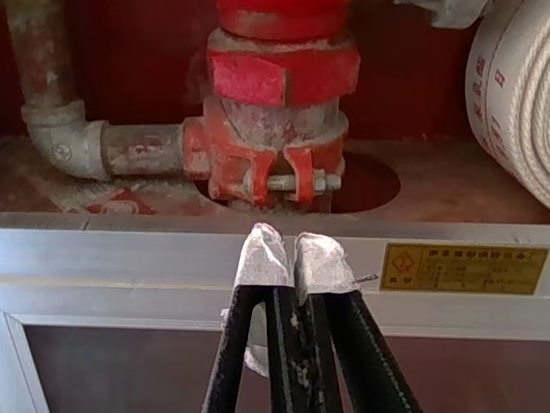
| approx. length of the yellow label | 9.3 centimeters. |
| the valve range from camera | 33.1 centimeters. |
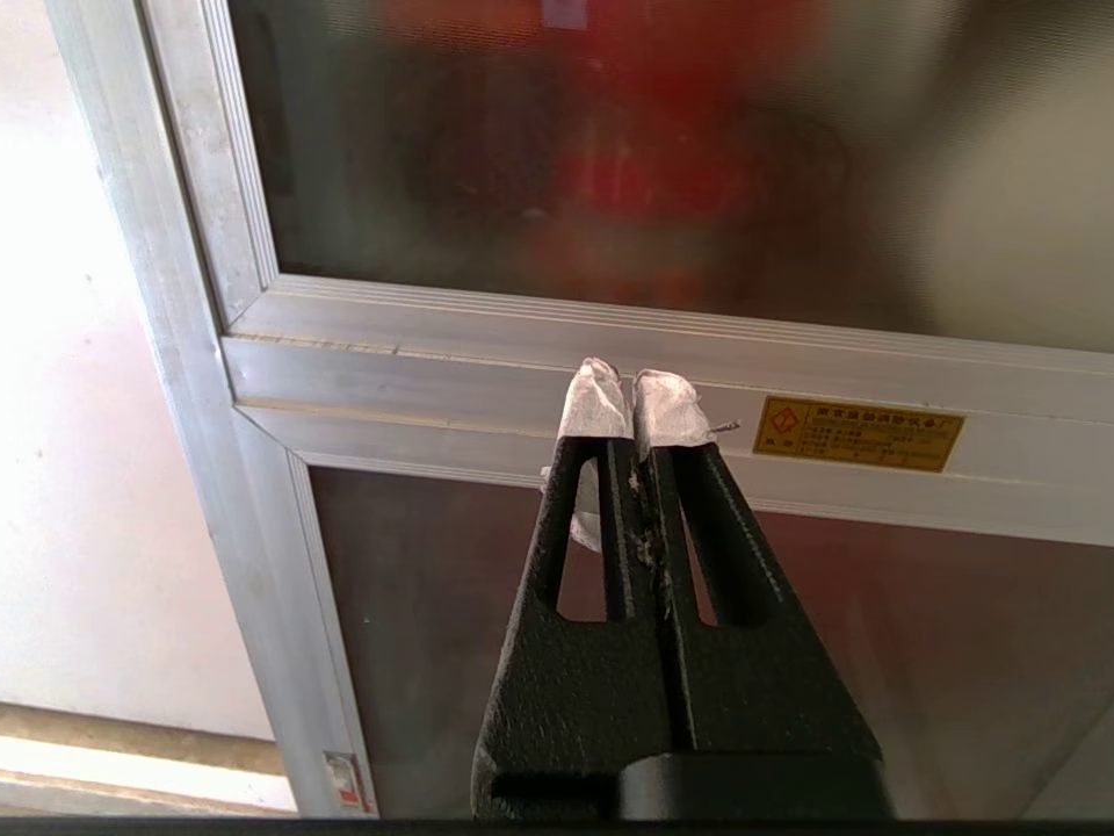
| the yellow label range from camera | 35.3 centimeters. |
